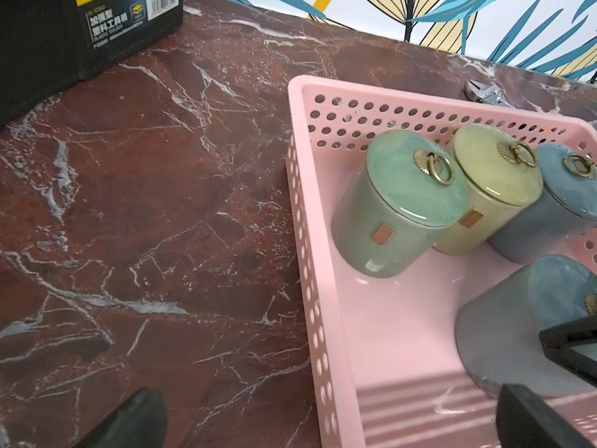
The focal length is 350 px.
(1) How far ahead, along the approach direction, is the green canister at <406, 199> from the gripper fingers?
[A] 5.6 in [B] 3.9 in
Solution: A
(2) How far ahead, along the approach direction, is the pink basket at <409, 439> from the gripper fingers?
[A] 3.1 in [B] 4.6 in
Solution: A
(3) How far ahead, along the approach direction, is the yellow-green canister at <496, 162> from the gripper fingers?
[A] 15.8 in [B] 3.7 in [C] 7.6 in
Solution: C
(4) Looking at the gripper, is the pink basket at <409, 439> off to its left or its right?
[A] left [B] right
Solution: B
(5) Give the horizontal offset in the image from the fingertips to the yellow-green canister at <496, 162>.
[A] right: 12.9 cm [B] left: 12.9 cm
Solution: A
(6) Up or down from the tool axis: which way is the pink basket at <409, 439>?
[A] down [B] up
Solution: A
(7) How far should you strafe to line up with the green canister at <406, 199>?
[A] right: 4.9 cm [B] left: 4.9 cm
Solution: A
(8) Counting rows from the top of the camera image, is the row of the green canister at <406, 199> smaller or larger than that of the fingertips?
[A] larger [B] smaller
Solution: B
